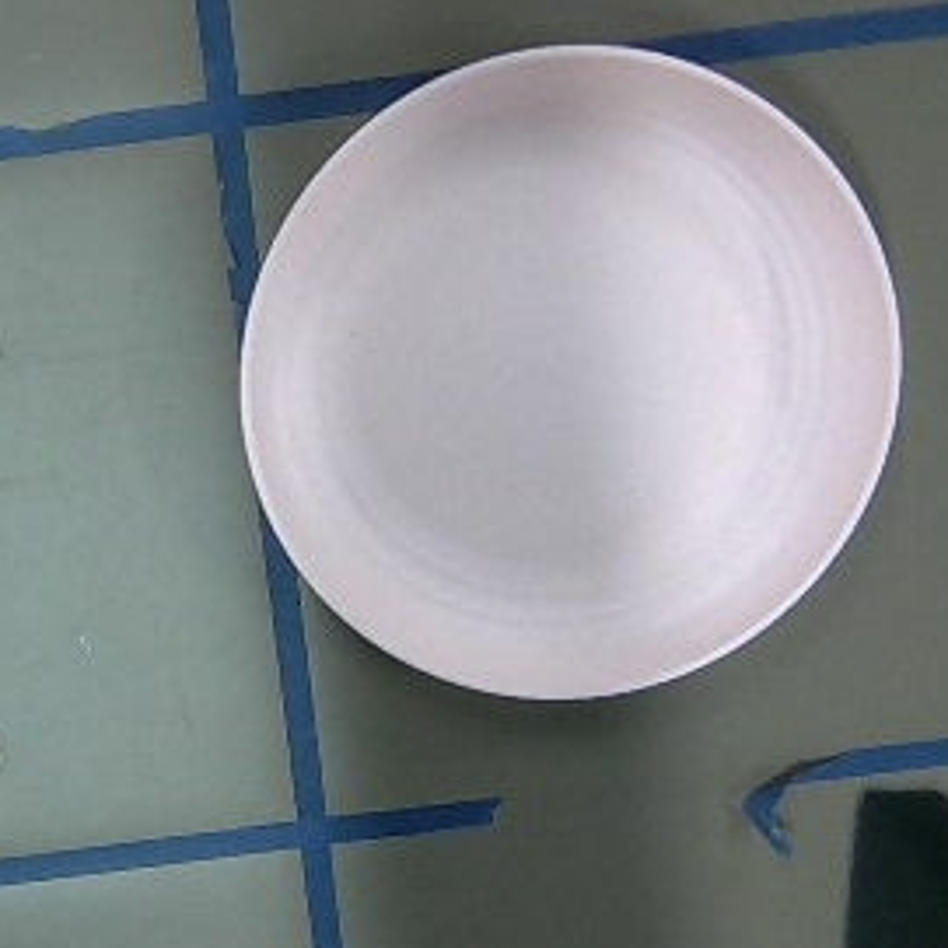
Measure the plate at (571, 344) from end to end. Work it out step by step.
Physical span ≈ 19.7 cm
Edge pixels: (243, 372), (897, 372)
Span in pixels = 897 - 243 = 654 px
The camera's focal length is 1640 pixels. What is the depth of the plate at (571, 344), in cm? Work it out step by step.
Distance = focal length · physical span / span in pixels = 1640 · 19.7 / 654 = 49.4 cm
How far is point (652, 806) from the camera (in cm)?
55.0
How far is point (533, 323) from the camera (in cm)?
50.8
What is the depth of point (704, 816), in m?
0.551
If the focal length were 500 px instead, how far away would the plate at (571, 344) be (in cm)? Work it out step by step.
Distance = focal length · physical span / span in pixels = 500 · 19.7 / 654 = 15.1 cm
